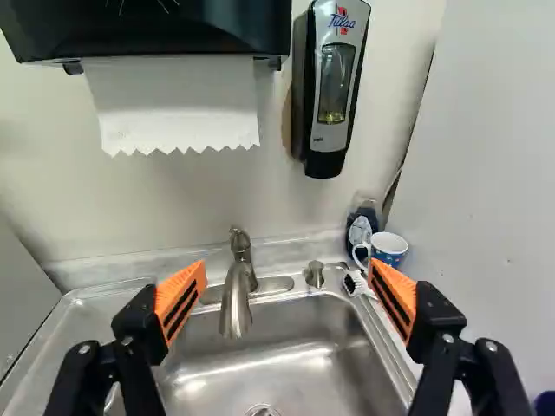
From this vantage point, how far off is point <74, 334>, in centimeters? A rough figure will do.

47 cm

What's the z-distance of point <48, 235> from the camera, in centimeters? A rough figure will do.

50 cm

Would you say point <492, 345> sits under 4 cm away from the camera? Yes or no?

No

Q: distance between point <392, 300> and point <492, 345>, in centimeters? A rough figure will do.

5 cm

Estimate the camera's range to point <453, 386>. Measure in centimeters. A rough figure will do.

8 cm

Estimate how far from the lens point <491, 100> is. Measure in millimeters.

310 mm

